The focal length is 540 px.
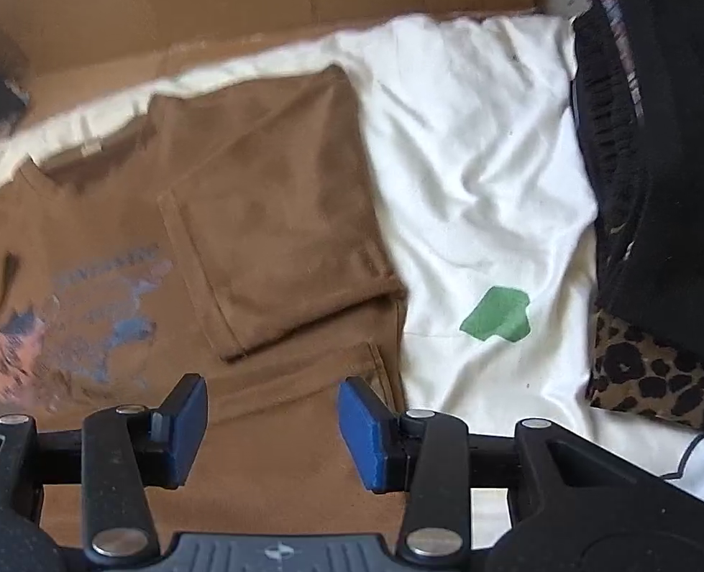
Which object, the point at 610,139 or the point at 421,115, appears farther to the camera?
the point at 421,115

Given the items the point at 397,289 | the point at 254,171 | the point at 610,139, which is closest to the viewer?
the point at 610,139

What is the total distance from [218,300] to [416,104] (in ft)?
0.72

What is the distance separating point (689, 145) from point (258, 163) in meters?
0.33

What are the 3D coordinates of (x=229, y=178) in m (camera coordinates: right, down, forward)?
(-0.101, -0.090, 0.435)

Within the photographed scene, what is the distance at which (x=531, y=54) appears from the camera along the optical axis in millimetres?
404

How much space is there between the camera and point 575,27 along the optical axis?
12.05 inches

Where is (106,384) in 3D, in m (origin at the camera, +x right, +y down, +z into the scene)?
(-0.186, 0.078, 0.376)

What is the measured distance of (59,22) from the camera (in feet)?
1.99

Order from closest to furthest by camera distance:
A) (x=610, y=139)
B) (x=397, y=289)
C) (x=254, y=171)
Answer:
(x=610, y=139)
(x=397, y=289)
(x=254, y=171)

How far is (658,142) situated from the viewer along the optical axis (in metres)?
0.22

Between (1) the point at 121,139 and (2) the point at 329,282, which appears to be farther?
(1) the point at 121,139

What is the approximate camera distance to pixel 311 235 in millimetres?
380

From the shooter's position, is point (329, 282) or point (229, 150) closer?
point (329, 282)

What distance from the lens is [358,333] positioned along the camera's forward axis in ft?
1.13

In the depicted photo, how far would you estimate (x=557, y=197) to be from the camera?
0.34 meters

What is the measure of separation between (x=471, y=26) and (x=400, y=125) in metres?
0.12

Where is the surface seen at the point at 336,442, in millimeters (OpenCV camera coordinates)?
(-8, 93, 311)

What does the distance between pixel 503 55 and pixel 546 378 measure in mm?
266

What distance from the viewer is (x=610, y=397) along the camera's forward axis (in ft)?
0.87

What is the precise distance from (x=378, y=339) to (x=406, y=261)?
6.0 cm

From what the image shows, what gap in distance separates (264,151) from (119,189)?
0.519 ft

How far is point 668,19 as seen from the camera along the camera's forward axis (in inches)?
9.20
